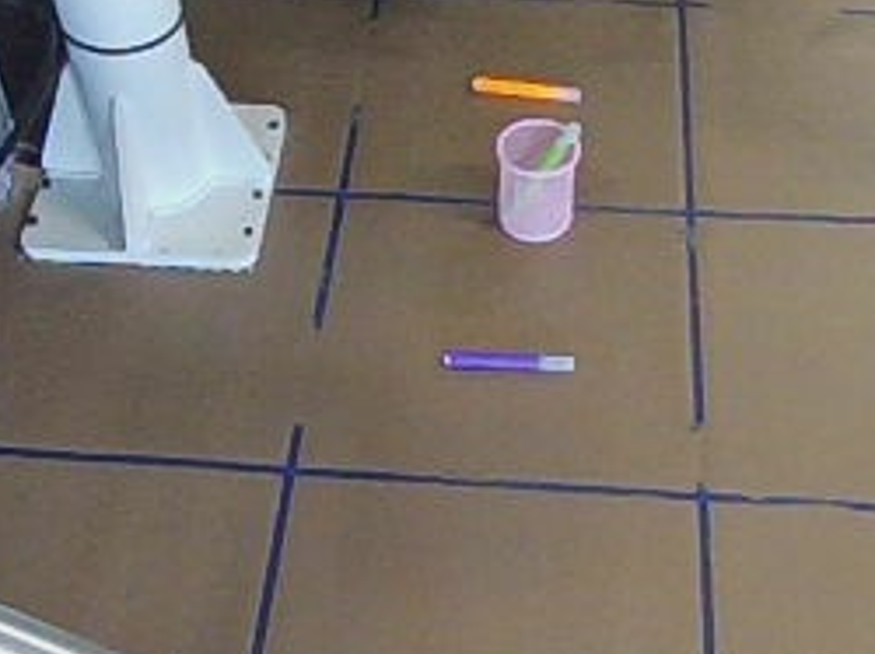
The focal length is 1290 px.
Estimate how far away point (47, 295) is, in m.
1.392
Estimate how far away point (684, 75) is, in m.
1.610
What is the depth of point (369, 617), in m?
1.160
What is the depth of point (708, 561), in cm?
119.5
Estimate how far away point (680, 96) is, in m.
1.583
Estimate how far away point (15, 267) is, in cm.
140.8
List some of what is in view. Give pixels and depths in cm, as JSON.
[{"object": "purple highlighter pen", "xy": [484, 361], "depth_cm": 133.1}, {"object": "orange highlighter pen", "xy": [498, 85], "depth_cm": 158.7}]
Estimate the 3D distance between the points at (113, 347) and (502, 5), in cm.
73.4
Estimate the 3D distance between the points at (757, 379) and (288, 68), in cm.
73.2
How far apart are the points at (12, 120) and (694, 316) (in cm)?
77.0
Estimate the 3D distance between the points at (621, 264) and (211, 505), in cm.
52.8
